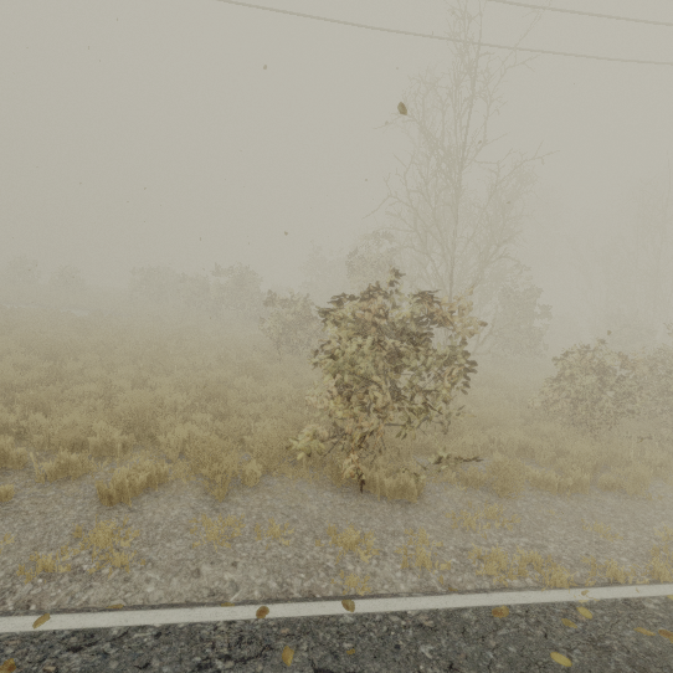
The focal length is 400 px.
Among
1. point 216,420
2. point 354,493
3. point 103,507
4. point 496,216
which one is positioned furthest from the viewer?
point 496,216

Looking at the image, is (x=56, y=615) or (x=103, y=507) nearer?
(x=56, y=615)

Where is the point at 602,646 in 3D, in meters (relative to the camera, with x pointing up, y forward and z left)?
(-2.70, 3.41, -2.31)

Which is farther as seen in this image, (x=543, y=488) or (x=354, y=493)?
(x=543, y=488)

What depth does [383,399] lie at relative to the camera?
5351 mm

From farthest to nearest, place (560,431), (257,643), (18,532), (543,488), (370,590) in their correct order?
(560,431) > (543,488) > (18,532) > (370,590) > (257,643)

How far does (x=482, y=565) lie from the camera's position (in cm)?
454

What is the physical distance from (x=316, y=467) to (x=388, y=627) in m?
3.18

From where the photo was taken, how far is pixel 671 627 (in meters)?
3.72

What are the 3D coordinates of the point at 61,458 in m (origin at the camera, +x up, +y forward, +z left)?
(-1.72, 5.40, 3.84)

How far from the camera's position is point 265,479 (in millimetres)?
5980

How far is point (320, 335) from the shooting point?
1512 centimetres

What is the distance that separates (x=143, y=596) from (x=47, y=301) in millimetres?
27998

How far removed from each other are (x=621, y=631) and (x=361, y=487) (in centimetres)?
302

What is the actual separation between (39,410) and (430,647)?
8.33 meters

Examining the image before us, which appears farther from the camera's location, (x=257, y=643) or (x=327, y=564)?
(x=327, y=564)

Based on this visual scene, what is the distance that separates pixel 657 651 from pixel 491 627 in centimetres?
141

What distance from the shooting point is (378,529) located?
5042 mm

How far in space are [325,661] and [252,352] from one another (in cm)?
1286

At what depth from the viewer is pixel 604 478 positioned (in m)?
6.97

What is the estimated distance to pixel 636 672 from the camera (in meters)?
3.17

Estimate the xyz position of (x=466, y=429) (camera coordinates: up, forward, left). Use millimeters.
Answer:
(-1925, 8170, -2659)

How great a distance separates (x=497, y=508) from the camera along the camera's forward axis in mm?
5553
